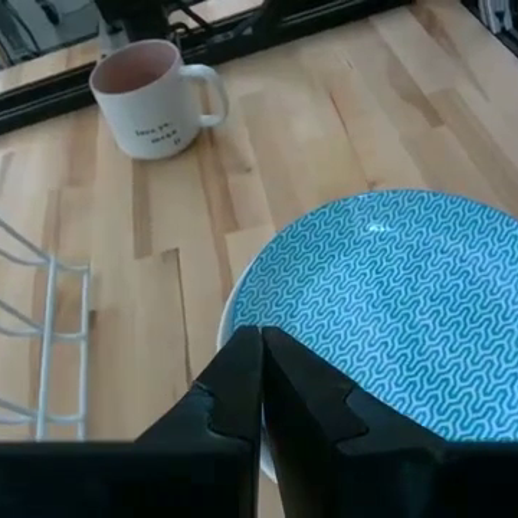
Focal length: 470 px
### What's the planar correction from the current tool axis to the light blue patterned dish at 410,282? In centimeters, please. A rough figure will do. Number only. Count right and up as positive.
(12, -7)

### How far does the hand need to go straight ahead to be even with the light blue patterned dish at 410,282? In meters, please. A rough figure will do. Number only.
0.20

